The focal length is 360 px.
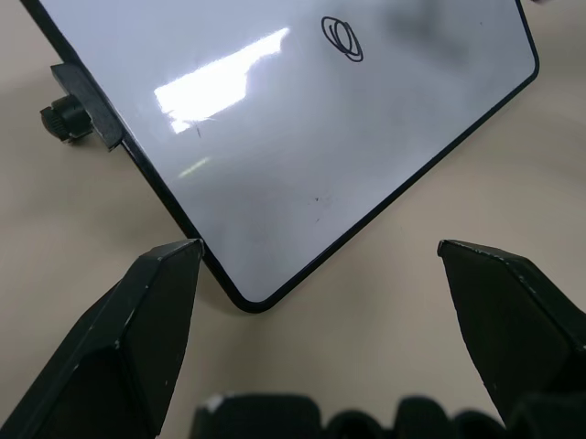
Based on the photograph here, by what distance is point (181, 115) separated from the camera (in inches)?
5.82

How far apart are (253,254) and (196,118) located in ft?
0.21

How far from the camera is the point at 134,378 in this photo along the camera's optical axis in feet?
0.20

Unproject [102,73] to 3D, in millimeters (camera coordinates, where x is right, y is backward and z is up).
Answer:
(-72, -135, 56)

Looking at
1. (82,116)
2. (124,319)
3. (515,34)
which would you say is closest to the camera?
(124,319)

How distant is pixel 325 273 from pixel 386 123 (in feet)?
0.29

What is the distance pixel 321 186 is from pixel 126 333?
13.1 centimetres

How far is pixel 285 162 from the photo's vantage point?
170mm

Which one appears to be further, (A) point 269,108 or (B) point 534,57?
(B) point 534,57

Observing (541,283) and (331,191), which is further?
(331,191)

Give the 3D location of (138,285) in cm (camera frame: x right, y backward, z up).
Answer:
(-2.9, -6.9, -1.2)

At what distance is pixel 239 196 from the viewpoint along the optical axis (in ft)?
0.52

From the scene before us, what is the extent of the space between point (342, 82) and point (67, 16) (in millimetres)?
121

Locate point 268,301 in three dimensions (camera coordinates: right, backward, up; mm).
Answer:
(-11, -165, -36)

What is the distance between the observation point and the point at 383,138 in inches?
7.74

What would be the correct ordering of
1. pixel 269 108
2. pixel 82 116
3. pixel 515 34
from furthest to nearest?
1. pixel 515 34
2. pixel 269 108
3. pixel 82 116

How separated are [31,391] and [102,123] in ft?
0.34

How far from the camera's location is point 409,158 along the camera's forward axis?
0.20 metres

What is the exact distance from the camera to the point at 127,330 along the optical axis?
6.0 centimetres

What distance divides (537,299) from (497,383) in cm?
2.2

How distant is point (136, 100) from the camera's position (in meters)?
0.14

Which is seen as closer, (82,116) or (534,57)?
(82,116)

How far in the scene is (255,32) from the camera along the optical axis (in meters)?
0.16
